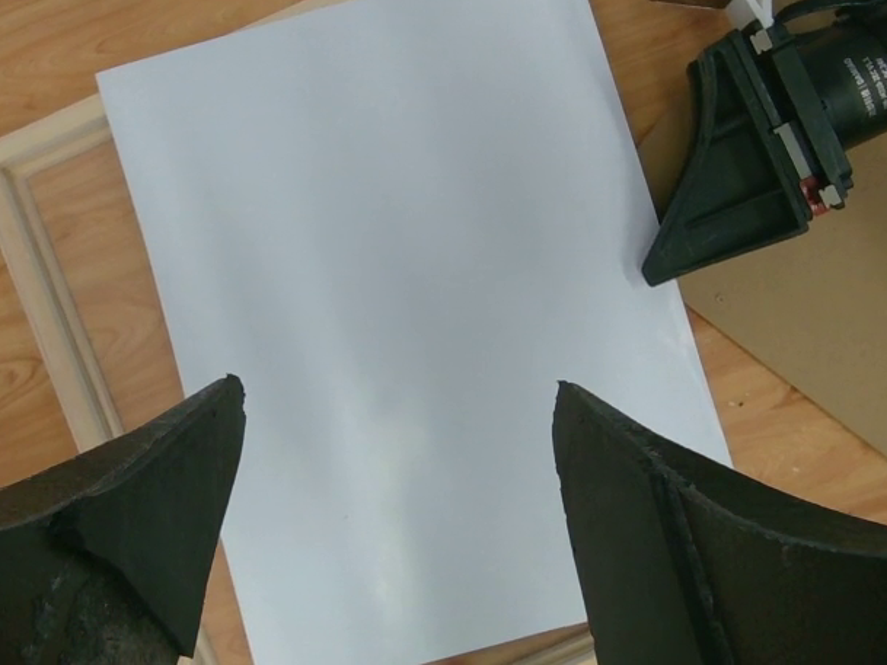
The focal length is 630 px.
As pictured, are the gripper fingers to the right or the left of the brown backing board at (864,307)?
left
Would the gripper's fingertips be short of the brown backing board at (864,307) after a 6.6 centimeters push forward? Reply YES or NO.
YES
